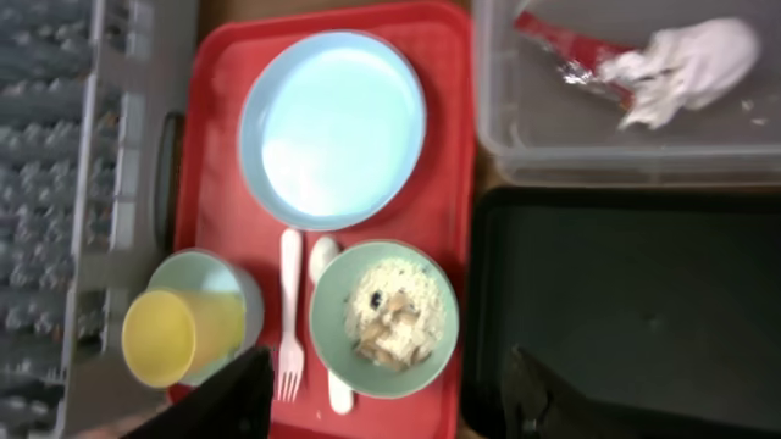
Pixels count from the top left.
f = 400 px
* **left/right shift for the small yellow cup at (197, 327):** 15 centimeters to the left.
* **the white plastic utensil at (291, 351) forward distance from tips along the tool axis:** 21 centimeters.
* **the black tray at (625, 279) lateral side relative to the gripper:** Right.
* **camera-to-black tray at (625, 279) distance:** 30 centimeters.
* **lateral correction for the white plastic utensil at (291, 351):** Left.
